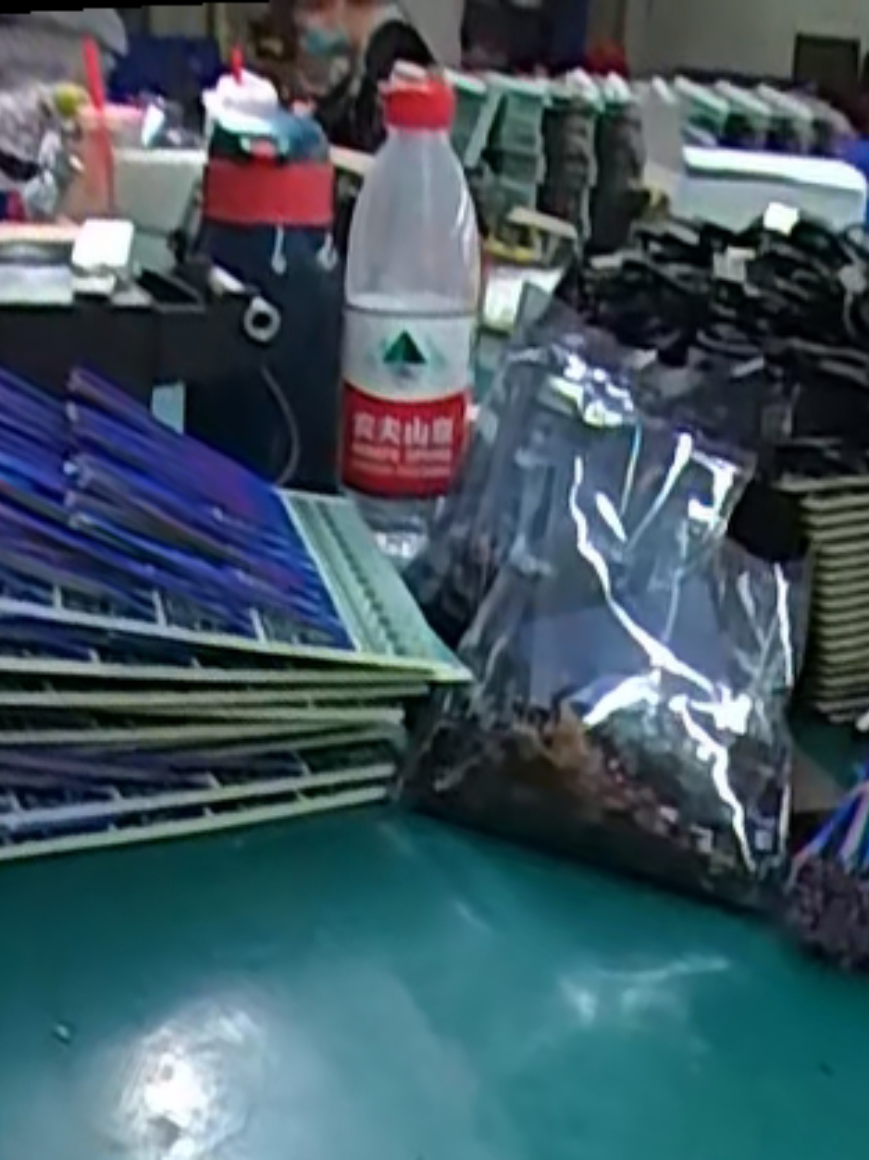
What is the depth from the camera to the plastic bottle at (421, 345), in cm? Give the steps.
Opposite edges: (421, 69), (402, 565)
Physical span across the line of sight ≈ 23.4 cm
Apparent span = √((421 - 402)² + (565 - 69)²) = 496 px
Focal length ≈ 1570 px
Distance = focal length · physical span / apparent span = 1570 · 23.4 / 496 = 74.1 cm
